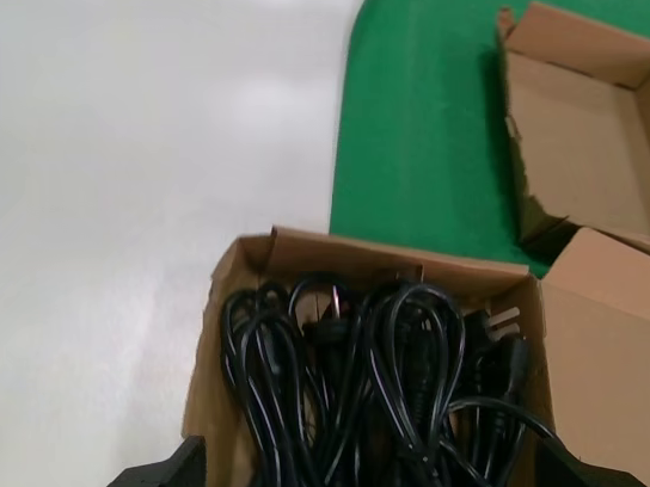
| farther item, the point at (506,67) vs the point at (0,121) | point at (506,67) |
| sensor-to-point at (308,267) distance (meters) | 0.313 |
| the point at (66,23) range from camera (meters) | 0.385 |
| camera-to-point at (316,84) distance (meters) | 0.420 |
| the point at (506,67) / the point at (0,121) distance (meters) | 0.411 |
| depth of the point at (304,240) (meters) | 0.284 |
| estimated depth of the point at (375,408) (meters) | 0.275 |
